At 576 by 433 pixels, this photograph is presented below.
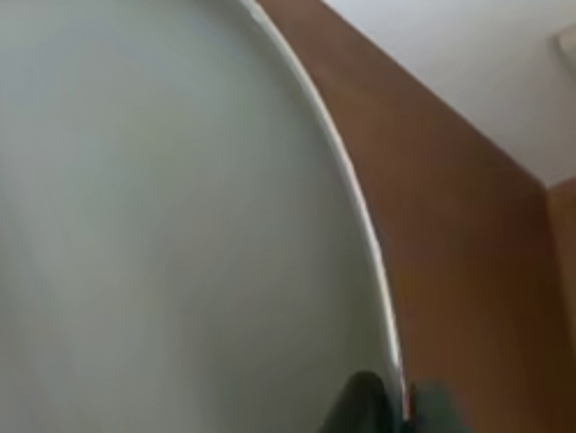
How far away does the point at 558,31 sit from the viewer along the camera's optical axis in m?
0.704

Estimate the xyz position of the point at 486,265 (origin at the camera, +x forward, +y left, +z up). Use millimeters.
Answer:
(730, -197, -48)

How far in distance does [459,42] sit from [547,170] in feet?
0.830

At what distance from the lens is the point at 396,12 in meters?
0.699

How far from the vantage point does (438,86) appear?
0.780 meters

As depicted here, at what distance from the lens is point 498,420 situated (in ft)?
2.099

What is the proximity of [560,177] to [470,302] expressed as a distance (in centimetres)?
31.3

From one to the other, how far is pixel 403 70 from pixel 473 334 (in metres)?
0.275

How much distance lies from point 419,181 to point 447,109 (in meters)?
0.140

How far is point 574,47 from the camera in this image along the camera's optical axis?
714 millimetres

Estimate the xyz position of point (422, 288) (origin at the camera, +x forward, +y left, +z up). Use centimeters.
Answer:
(62.8, -11.3, -5.9)

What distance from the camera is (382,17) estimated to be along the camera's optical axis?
70.3 centimetres

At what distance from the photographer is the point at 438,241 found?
2.219 feet

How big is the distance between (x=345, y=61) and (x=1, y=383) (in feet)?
1.856

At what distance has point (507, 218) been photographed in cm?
80.7

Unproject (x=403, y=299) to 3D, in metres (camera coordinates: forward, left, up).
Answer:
(0.602, -0.094, -0.066)

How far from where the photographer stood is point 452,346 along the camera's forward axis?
0.627 metres
